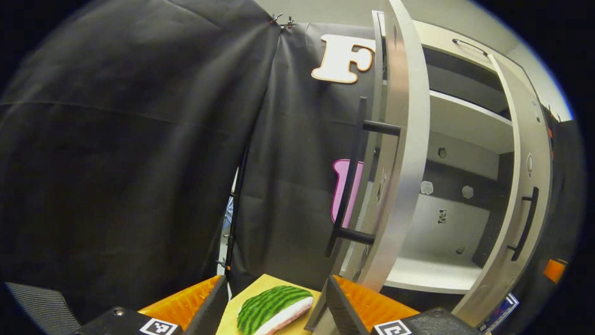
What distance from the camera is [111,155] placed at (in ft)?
1.005

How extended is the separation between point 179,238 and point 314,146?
592mm

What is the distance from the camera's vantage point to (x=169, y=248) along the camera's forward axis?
0.470m

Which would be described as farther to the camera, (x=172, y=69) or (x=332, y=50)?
(x=332, y=50)

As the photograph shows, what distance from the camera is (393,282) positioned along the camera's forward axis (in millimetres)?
303

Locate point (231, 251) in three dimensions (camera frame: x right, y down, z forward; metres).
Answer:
(-0.265, 0.384, 0.731)

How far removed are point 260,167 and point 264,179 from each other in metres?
0.056

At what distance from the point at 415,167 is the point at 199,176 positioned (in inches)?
23.14

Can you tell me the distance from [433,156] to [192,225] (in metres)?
0.818

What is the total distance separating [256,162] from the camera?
769mm

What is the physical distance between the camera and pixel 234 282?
2.379ft

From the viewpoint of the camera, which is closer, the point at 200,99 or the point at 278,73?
the point at 200,99

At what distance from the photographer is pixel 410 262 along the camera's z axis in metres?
0.421

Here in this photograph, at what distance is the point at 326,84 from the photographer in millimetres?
761

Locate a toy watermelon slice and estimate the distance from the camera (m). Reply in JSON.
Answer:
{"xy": [273, 309], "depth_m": 0.404}

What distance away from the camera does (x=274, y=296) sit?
453 mm

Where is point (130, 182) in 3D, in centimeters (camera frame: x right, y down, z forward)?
(-38.8, 2.6, 35.8)

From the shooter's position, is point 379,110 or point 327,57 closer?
point 379,110
